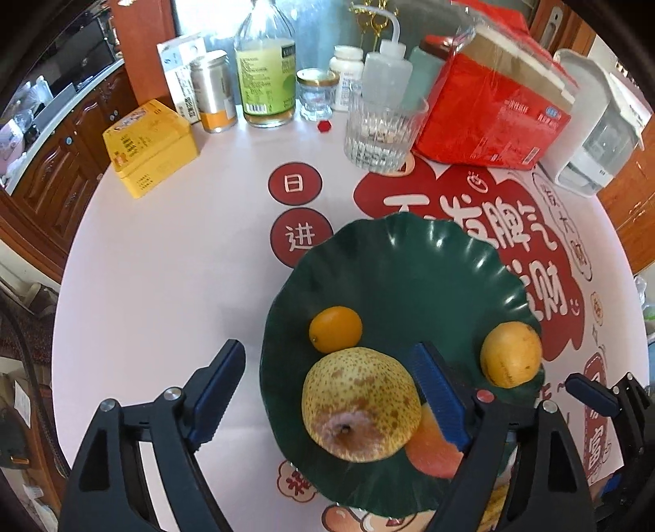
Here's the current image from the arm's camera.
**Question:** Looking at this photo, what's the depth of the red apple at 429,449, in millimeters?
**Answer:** Maybe 112 millimeters.

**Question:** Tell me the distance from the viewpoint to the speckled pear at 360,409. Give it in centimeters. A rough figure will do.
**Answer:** Roughly 11 centimeters.

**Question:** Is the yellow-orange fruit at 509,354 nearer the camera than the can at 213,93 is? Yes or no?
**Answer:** yes

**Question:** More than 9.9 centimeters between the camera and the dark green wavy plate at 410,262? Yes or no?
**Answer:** yes

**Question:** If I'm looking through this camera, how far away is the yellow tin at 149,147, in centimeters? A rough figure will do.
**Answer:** Around 20 centimeters.

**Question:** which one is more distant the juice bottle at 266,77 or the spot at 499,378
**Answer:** The juice bottle at 266,77 is further.

